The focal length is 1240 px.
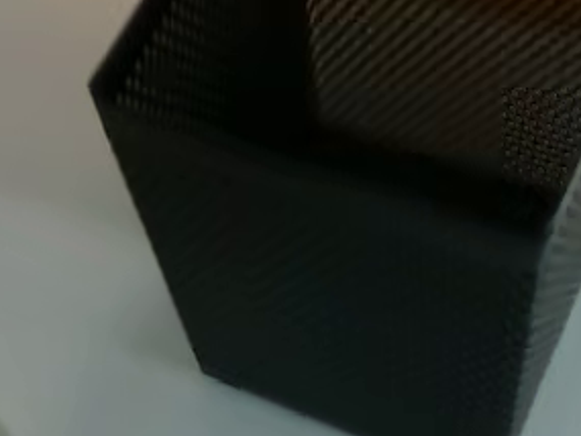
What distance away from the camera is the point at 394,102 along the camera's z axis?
0.279 metres

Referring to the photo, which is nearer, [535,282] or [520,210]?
[535,282]

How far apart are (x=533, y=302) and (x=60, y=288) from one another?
145mm

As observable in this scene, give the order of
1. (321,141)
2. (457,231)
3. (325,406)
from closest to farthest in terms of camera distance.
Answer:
(457,231) → (325,406) → (321,141)

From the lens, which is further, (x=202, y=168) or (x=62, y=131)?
(x=62, y=131)

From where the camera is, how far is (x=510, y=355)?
0.665 feet

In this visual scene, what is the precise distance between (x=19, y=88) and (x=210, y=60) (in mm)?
121

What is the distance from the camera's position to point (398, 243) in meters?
0.185

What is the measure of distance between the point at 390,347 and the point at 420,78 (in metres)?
0.072

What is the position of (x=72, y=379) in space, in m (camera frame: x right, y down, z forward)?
(-0.051, 0.038, 0.284)

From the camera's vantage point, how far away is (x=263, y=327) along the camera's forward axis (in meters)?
0.236

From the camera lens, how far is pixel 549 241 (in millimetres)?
170

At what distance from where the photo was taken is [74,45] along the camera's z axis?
334 millimetres

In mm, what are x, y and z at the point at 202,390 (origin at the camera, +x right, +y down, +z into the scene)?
(-20, 39, 279)

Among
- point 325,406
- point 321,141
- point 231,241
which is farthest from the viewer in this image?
point 321,141

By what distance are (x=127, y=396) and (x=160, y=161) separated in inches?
3.97

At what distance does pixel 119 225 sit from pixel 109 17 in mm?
65

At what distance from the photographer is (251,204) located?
194 mm

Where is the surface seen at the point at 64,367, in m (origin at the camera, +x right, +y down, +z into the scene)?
(-0.053, 0.035, 0.286)

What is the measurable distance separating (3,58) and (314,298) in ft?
0.510

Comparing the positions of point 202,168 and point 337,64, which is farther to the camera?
point 337,64

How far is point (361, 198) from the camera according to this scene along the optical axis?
0.178 m

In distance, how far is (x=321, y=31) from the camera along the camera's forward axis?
267 millimetres
